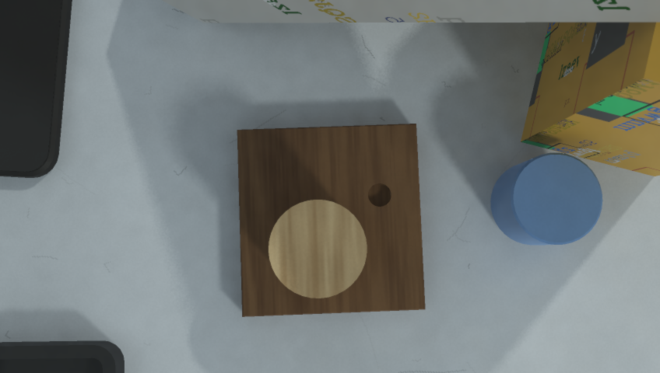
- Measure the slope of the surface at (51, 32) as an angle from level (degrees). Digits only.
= 0
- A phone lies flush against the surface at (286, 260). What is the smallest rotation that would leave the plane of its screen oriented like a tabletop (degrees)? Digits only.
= 0
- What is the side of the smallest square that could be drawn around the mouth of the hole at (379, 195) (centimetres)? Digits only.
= 0.9
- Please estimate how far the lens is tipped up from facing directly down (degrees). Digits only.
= 5
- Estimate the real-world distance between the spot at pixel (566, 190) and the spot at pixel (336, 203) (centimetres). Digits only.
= 8.8
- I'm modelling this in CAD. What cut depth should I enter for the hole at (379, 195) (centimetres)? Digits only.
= 0.4
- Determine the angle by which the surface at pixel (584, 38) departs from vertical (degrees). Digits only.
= 0
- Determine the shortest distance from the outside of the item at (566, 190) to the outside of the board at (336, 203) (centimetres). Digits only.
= 3.1
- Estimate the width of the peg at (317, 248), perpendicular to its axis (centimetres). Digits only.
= 3.5
